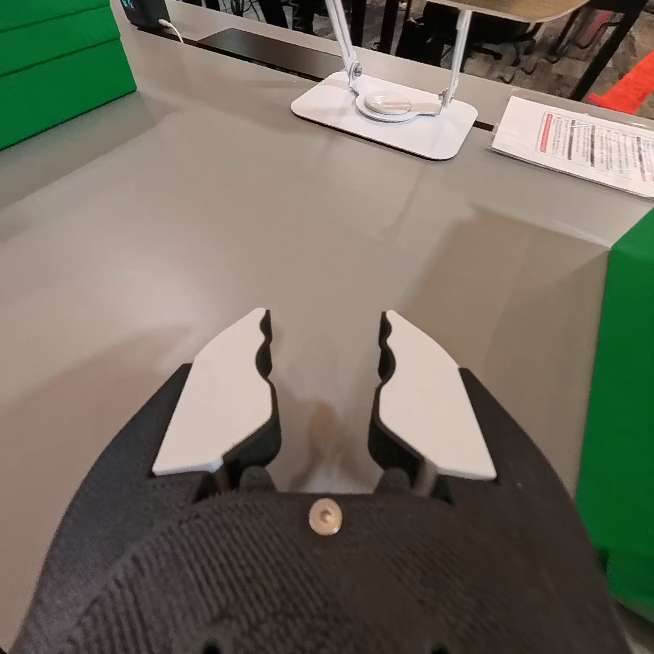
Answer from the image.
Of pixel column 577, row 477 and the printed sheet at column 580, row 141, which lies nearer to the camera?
Going with pixel column 577, row 477.
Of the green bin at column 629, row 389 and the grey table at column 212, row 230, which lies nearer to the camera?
Going with the green bin.
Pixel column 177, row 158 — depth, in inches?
11.8 in or so.
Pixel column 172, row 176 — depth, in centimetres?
Pixel column 172, row 176 sits about 28.2 cm away.
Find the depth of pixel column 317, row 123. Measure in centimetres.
About 35.3 cm.
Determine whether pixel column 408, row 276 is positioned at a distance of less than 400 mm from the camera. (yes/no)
yes
